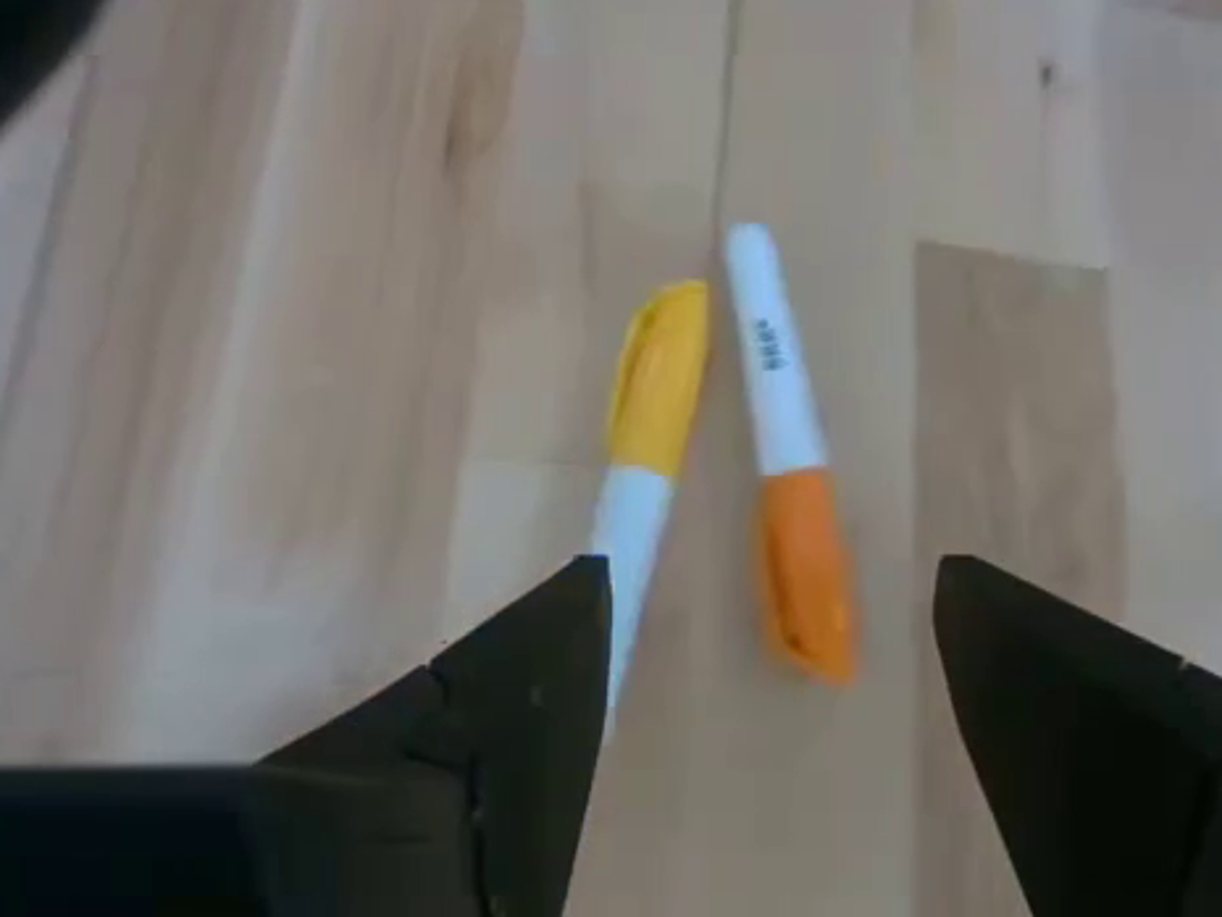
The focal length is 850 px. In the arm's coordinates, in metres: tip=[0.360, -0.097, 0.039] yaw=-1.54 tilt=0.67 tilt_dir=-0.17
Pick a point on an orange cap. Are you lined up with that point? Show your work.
Orange cap: pixel (797, 563)
Where the gripper would land, going straight down: (721, 636)
Offset right in the picture ≈ 0.011 m
Offset up in the picture ≈ 0.012 m
Picture right, in the arm's axes = (cos(yaw), sin(yaw)) = (cos(-1.54), sin(-1.54)) = (0.031, -1.000)
Picture up, in the arm's axes = (-sin(yaw), cos(yaw)) = (1.000, 0.031)
Move = offset right × picture right + offset up × picture up = 0.011 × (0.031, -1.000) + 0.012 × (1.000, 0.031) = (0.012, -0.011) m
New position = tip + move = (0.360, -0.097) + (0.012, -0.011) = (0.372, -0.108) m
Distance to move = √(0.012² + (-0.011)²) = 0.016 m
Lined up (within 0.02 m)? 0.016 < 0.02, so yes
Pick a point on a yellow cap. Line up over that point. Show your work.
Yellow cap: pixel (655, 366)
Where the gripper would land, going straight down: (721, 636)
Offset right in the picture ≈ -0.015 m
Offset up in the picture ≈ 0.046 m
Picture right, in the arm's axes = (cos(yaw), sin(yaw)) = (cos(-1.54), sin(-1.54)) = (0.031, -1.000)
Picture up, in the arm's axes = (-sin(yaw), cos(yaw)) = (1.000, 0.031)
Move = offset right × picture right + offset up × picture up = -0.015 × (0.031, -1.000) + 0.046 × (1.000, 0.031) = (0.046, 0.016) m
New position = tip + move = (0.360, -0.097) + (0.046, 0.016) = (0.406, -0.081) m
Distance to move = √(0.046² + 0.016²) = 0.049 m
Already lined up (within 0.02 m)? 0.049 ≥ 0.02, so no
